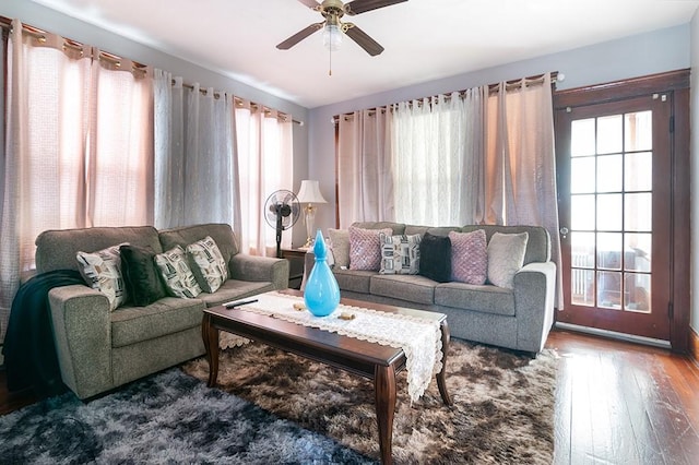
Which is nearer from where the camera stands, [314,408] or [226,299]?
[314,408]

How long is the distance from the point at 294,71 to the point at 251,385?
2.99 m

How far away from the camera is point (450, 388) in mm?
2021

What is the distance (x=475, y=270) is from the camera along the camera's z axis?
2.83 m

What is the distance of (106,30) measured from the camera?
2.73m

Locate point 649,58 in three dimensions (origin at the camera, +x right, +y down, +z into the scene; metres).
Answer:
(2.44, -1.42, 2.77)

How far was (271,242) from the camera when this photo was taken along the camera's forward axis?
4.10 metres

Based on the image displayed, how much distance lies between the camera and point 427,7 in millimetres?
2396

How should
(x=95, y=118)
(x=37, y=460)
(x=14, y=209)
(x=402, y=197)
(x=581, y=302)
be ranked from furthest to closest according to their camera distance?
(x=402, y=197) > (x=581, y=302) > (x=95, y=118) > (x=14, y=209) > (x=37, y=460)

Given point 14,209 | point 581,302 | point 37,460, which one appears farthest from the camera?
point 581,302

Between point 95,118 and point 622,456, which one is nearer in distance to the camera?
point 622,456

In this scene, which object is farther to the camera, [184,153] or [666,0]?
[184,153]

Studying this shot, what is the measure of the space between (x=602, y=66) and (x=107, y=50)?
163 inches

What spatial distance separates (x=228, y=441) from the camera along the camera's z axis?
1545 mm

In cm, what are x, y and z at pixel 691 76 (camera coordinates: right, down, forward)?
(261, -119, 259)

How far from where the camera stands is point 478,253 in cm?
287

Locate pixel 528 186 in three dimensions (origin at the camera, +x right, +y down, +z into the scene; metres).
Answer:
(1.67, -0.43, 3.17)

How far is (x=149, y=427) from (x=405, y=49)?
3.30m

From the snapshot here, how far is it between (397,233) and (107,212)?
8.57ft

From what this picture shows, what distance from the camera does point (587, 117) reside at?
303 cm

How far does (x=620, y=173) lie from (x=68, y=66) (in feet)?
14.7

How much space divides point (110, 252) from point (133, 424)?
3.78 feet

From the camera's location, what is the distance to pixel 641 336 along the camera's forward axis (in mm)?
2846
